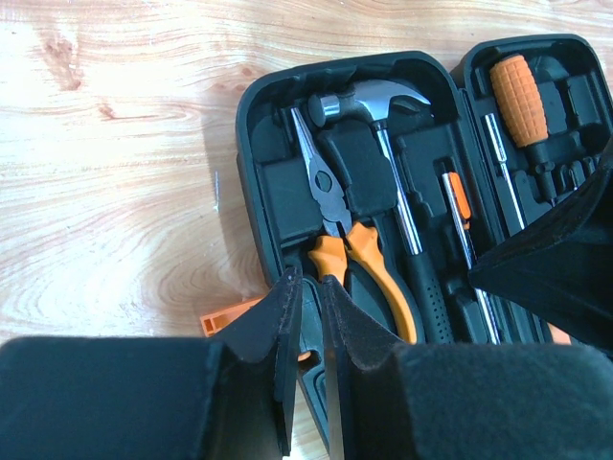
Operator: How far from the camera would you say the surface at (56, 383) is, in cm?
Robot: 3.1 centimeters
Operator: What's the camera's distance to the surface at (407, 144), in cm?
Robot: 22.1 centimeters
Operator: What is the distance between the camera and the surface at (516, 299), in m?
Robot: 0.201 meters
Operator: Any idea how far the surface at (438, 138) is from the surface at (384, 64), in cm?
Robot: 5.5 centimeters
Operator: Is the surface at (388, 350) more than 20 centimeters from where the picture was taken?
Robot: No
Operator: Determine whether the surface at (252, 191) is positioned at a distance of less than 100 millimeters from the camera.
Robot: No
